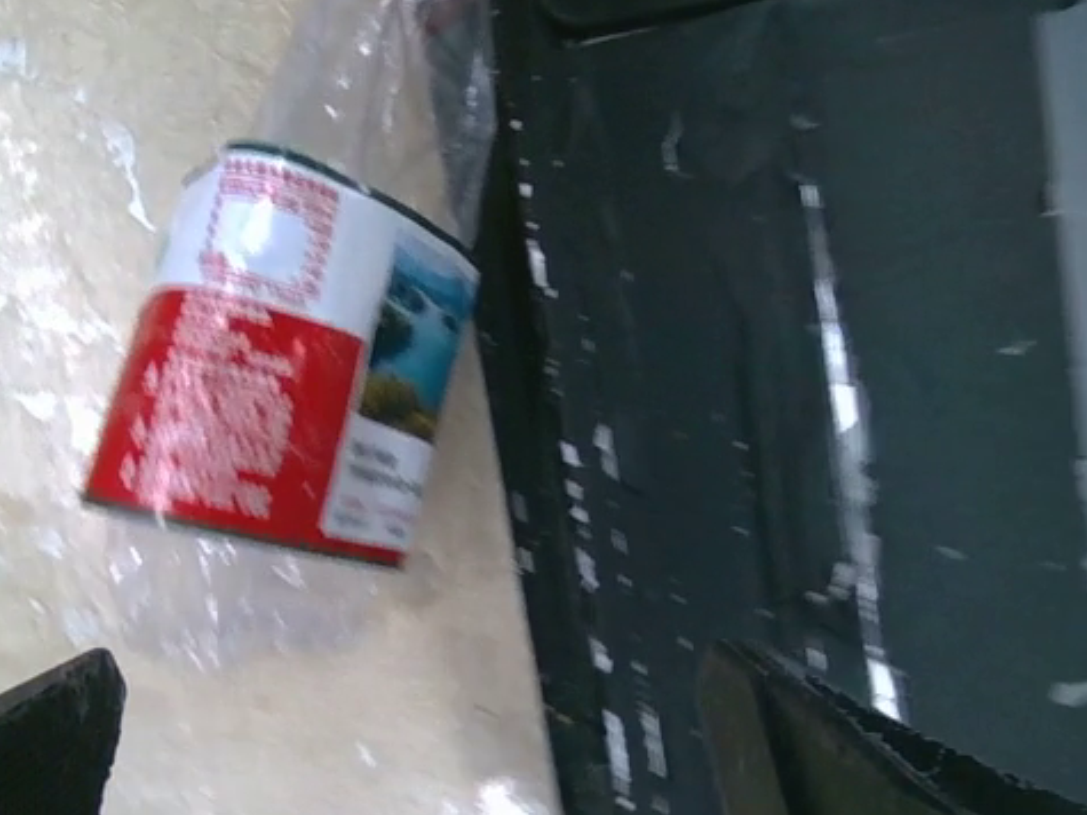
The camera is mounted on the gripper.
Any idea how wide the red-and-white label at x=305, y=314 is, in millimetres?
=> That'd be about 59 millimetres.
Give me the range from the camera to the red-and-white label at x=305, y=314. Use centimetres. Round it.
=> The camera is 17 centimetres from the red-and-white label at x=305, y=314.
